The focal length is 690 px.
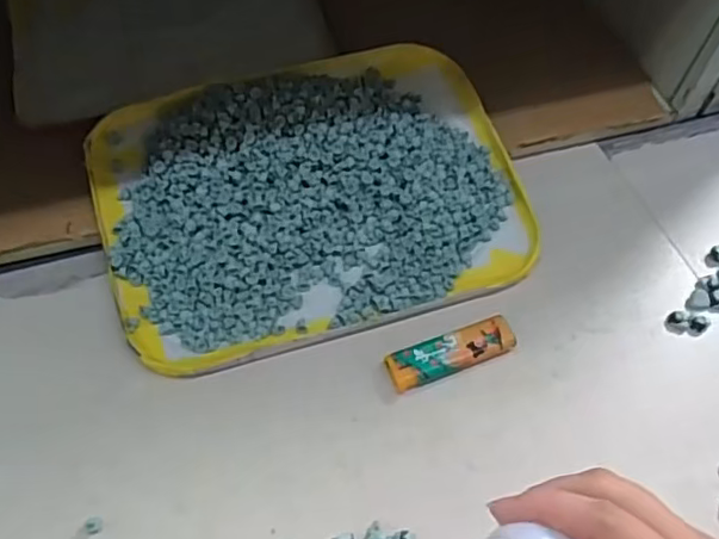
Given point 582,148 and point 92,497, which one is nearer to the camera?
point 92,497

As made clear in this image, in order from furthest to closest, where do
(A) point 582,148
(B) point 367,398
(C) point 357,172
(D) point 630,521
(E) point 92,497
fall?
(A) point 582,148 → (C) point 357,172 → (B) point 367,398 → (E) point 92,497 → (D) point 630,521

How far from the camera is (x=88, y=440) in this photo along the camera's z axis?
37.6 centimetres

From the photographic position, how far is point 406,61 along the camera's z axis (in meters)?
0.53

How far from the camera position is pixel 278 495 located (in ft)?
1.22

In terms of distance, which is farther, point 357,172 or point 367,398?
point 357,172

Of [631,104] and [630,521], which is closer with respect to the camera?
[630,521]

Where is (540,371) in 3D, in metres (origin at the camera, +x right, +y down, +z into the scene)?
(0.108, 0.061, 0.417)

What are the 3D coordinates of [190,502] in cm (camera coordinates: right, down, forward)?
(-9.1, 12.5, 36.5)

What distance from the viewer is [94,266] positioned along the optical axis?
1.467 feet

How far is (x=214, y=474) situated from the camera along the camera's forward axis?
374mm

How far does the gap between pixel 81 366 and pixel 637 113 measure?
1.419ft

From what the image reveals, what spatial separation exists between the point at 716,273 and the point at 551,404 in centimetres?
15.5

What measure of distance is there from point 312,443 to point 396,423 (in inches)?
1.93

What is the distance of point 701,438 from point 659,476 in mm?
39

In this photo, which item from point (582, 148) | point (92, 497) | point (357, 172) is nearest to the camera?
point (92, 497)

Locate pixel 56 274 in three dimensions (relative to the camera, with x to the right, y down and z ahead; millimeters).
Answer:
(-198, 3, 440)

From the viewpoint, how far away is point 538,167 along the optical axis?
1.654ft

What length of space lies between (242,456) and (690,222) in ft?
1.13

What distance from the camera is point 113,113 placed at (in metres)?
0.48

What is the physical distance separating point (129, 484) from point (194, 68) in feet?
1.04

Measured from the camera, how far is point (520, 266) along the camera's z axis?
457 millimetres

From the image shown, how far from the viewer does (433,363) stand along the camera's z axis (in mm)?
409
